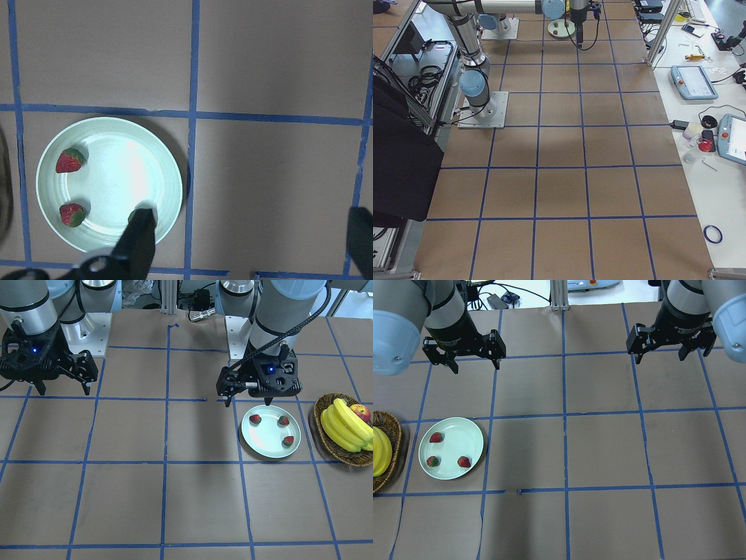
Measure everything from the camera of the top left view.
[request] I need to line up with the strawberry at (72,215). How far sideways?
A. 22 cm left B. 22 cm right
[reply] A
[request] How much more forward travel do the fingers need to be level with the strawberry at (72,215)?
A. 25 cm B. 14 cm
[reply] A
